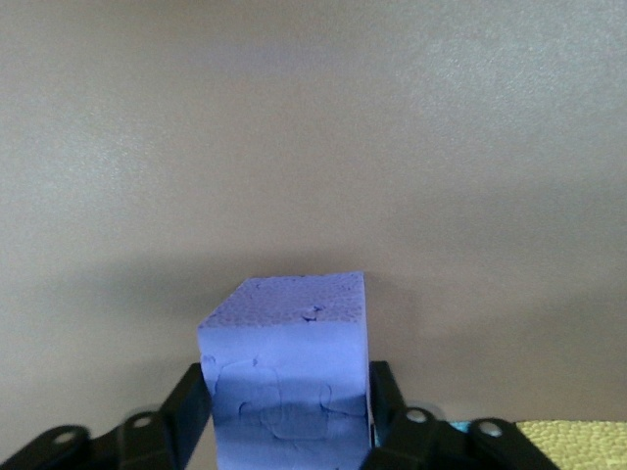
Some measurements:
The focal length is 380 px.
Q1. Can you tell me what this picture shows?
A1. A black robotic gripper is holding a foam-like block above a plain greyish-beige surface, with a bit of yellow textured material at the bottom right corner.

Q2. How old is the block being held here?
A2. I can't tell from the photo.

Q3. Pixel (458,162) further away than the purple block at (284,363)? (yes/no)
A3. Yes

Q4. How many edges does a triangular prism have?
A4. Nine edges.

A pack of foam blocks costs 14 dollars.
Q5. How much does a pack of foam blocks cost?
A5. 14 dollars.

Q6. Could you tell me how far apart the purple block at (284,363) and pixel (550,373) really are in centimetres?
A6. 13.4

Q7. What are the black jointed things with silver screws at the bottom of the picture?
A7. They are the fingers of a gripper.

